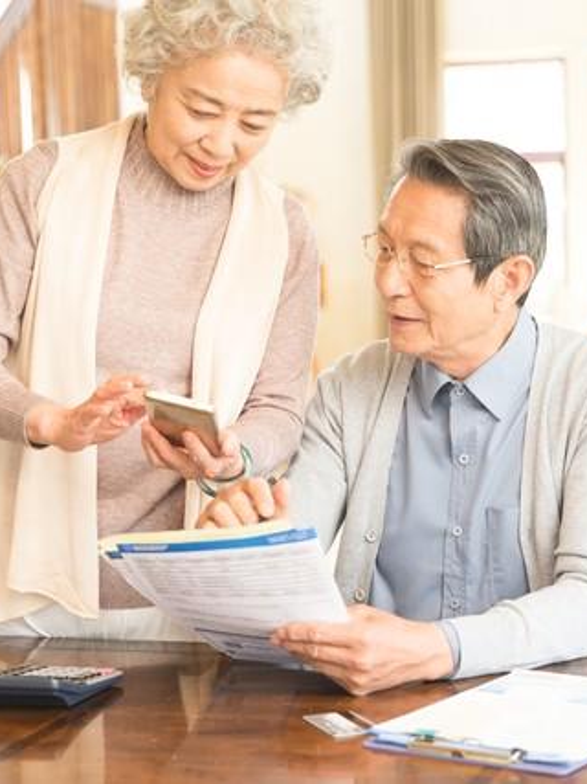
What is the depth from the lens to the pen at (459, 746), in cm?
151.1
